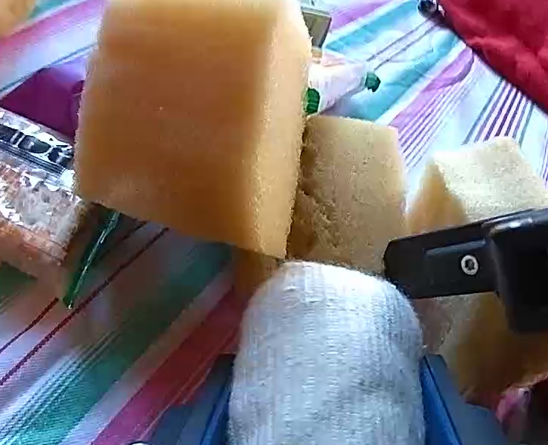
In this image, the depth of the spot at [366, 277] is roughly 10.8 centimeters.
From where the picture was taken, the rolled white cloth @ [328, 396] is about 8.7 centimeters away.
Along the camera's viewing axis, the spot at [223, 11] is 10.5 centimeters out.
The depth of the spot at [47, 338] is 12.2 centimeters.
